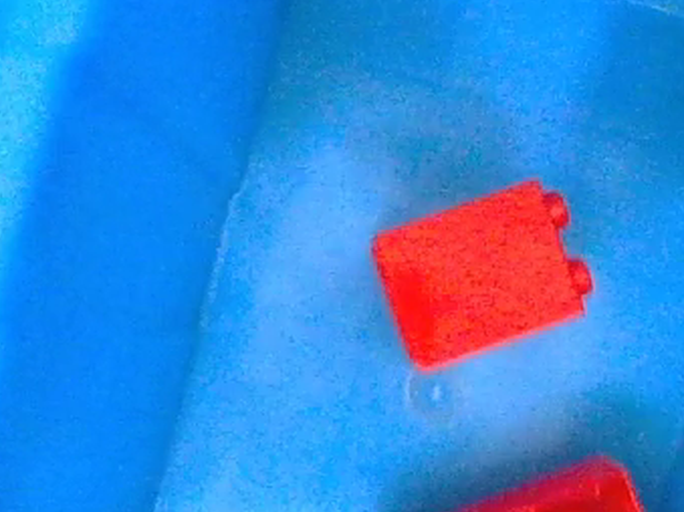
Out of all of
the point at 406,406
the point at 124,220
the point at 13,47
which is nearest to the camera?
the point at 13,47

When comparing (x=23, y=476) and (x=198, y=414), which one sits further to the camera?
(x=198, y=414)

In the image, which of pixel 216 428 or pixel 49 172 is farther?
pixel 216 428

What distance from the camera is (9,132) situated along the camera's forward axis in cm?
9.7

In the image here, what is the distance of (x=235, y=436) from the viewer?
0.201 meters

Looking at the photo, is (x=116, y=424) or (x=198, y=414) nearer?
(x=116, y=424)

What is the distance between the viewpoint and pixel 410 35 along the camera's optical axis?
207mm

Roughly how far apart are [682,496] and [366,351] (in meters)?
0.086

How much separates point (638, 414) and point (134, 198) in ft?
0.451

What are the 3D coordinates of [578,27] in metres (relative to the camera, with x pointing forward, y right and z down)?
(0.206, 0.060, -0.058)

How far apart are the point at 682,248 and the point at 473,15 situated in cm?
8.1

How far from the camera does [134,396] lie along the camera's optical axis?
0.530 ft

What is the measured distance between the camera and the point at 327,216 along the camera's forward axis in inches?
8.04

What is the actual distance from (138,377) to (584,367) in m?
0.111

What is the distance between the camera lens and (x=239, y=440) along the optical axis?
200 millimetres

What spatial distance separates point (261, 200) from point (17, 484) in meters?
0.106

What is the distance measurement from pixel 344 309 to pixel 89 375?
0.081m

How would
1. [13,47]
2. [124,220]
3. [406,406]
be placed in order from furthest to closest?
1. [406,406]
2. [124,220]
3. [13,47]

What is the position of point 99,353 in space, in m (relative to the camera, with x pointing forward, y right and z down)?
(0.137, -0.042, 0.017)

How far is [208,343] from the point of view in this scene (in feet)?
0.665

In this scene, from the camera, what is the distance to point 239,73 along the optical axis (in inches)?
7.11

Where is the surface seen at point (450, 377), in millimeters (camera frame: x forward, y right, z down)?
(200, 28, 32)

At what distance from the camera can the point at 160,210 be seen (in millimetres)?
152
